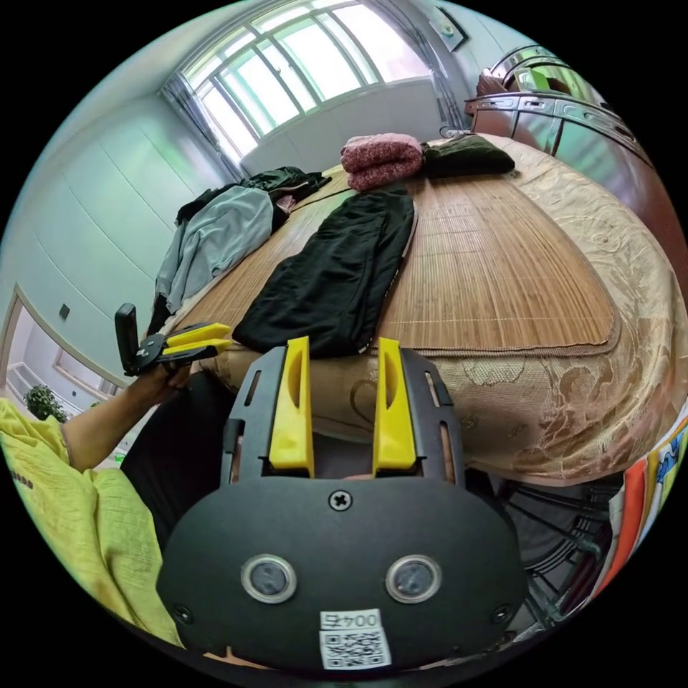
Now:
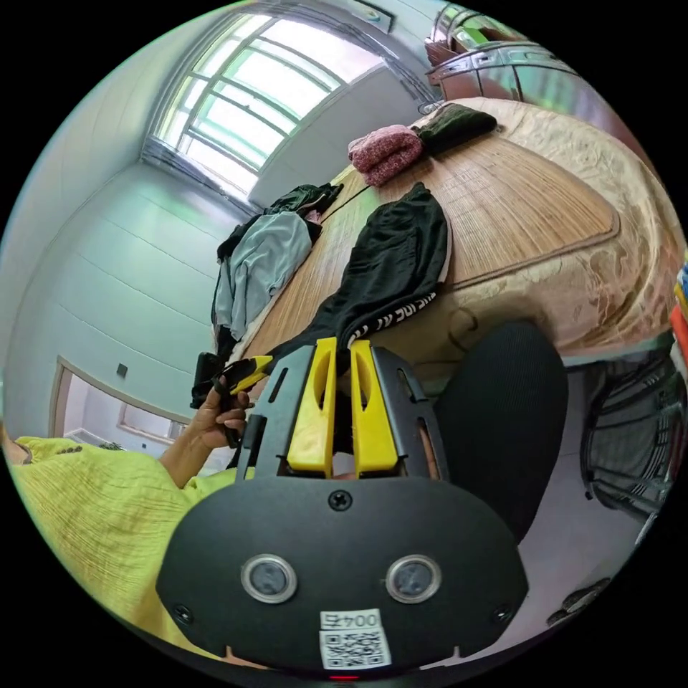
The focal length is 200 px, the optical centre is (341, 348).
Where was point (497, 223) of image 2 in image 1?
[463, 281]
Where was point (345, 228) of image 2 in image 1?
[307, 226]
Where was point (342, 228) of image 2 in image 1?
[305, 224]
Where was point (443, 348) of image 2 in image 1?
[344, 412]
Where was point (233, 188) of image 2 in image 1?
[230, 148]
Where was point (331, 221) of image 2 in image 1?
[300, 213]
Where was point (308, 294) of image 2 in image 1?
[244, 287]
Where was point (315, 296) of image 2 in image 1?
[248, 292]
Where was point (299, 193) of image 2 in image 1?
[283, 173]
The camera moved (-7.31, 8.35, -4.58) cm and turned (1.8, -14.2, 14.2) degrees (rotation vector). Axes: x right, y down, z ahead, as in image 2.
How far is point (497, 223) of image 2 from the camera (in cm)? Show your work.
Same point in image 1: (463, 281)
Lens distortion: too large to triangulate
Depth ~ 23.7 cm
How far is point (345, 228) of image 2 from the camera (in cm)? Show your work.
Same point in image 1: (307, 226)
Lens distortion: too large to triangulate
Depth ~ 68.0 cm
